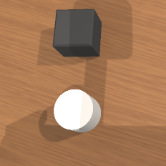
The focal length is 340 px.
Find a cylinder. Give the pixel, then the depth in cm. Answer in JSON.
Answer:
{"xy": [77, 111], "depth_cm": 26.3}

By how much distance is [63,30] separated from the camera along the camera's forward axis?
276 mm

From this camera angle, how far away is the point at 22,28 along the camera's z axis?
323mm

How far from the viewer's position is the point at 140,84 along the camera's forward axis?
0.283 metres

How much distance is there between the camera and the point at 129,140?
276 mm

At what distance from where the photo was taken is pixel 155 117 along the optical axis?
27.4 cm

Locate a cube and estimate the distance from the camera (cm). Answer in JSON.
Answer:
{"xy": [77, 33], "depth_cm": 27.3}
